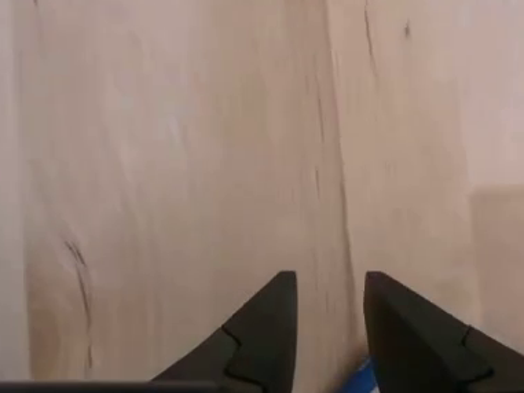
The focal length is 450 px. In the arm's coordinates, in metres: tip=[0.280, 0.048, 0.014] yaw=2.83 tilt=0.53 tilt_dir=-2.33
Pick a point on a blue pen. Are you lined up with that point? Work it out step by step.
Blue pen: at (358, 388)
Going straight down, the gripper lands at: (307, 283)
Gap right in the image ≈ 0.016 m
Gap up in the image ≈ -0.033 m
Image right, in the arm's axes = (cos(yaw), sin(yaw)) = (cos(2.83), sin(2.83)) = (-0.952, 0.307)
Image up, in the arm's axes = (-sin(yaw), cos(yaw)) = (-0.307, -0.952)
Move = gap right × image right + gap up × image up = 0.016 × (-0.952, 0.307) + (-0.033) × (-0.307, -0.952) = (-0.005, 0.036) m
New position = tip + move = (0.280, 0.048) + (-0.005, 0.036) = (0.275, 0.084) m
Distance to move = √((-0.005)² + 0.036²) = 0.036 m
Lined up (within 0.02 m)? 0.036 ≥ 0.02, so no
